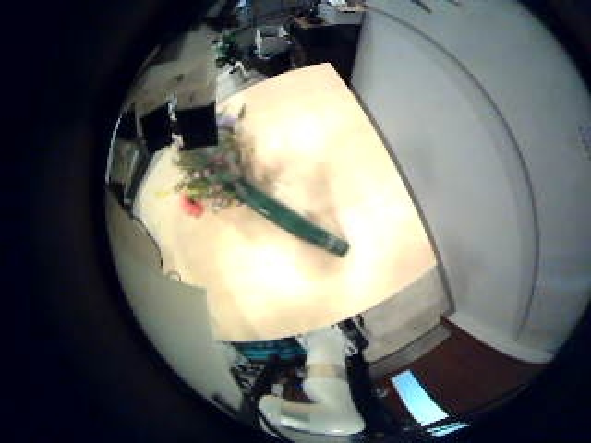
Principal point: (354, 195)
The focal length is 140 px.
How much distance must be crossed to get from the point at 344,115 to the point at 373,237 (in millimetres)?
334

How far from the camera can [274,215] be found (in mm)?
242

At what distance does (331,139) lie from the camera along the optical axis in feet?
1.108

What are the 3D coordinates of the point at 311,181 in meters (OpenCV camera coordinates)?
(-0.101, -0.031, 0.311)

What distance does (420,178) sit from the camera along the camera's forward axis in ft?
3.043

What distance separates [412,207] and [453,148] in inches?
19.85

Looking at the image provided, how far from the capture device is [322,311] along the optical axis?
0.261 metres

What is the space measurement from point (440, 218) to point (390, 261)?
759 mm

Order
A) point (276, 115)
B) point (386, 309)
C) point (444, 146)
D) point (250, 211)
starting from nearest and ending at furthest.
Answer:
point (250, 211)
point (276, 115)
point (444, 146)
point (386, 309)

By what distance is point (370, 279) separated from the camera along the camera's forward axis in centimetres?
29.2

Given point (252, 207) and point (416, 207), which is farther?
point (416, 207)

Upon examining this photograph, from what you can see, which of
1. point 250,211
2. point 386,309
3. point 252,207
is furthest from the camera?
point 386,309

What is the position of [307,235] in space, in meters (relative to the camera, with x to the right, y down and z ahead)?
(-0.093, 0.079, 0.258)

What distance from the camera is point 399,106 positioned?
2.585ft

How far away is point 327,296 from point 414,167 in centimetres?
93.2

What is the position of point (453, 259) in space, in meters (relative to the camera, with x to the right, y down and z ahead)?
(0.744, 0.485, 0.846)

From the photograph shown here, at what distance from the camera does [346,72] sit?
1062 mm

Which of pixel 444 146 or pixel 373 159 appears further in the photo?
pixel 444 146

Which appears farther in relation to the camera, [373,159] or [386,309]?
[386,309]

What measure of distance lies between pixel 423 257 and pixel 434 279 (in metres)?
1.084

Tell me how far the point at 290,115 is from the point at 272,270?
1.313 feet

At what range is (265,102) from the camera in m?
0.326

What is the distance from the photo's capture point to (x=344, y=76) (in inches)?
43.26
